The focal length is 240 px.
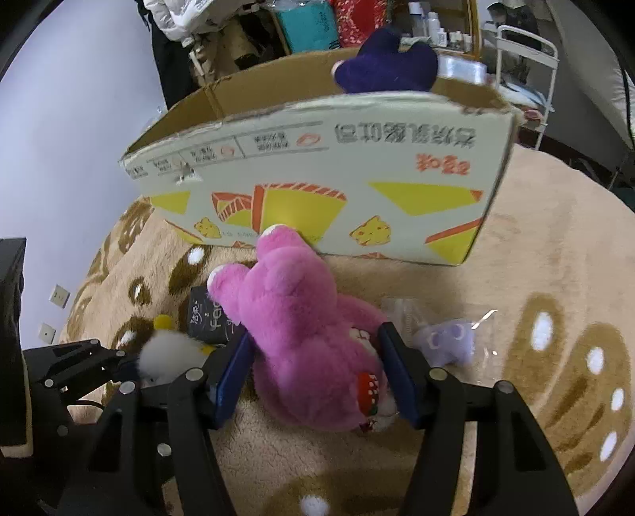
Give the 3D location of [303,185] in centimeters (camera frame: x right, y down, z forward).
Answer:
(-0.6, -3.9, 11.9)

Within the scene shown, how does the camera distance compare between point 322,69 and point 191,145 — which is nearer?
point 191,145

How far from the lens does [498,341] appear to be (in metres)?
0.12

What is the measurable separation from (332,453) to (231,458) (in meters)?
0.07

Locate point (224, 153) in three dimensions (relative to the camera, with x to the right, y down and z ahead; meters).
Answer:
(-0.045, -0.055, 0.108)

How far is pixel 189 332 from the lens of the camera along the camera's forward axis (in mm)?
152

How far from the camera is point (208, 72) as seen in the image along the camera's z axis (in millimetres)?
653

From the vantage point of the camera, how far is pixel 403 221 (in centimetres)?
12.5

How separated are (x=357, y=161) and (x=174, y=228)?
17.8 centimetres

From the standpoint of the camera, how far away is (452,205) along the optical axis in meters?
0.10

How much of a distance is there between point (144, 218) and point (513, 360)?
0.46 metres

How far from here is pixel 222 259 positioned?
7.94 inches

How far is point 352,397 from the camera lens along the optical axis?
0.271 feet

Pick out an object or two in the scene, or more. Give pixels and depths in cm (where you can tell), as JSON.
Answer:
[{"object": "pink plush bear", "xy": [302, 330], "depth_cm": 10.0}, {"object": "open cardboard box", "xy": [326, 187], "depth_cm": 11.6}, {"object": "clear bag", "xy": [449, 341]}, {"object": "dark purple plush", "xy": [387, 64], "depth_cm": 7.6}]

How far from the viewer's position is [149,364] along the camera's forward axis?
112 mm

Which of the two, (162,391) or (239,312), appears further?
(239,312)

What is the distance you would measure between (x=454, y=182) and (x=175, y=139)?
0.457ft

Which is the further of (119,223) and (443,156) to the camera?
(119,223)
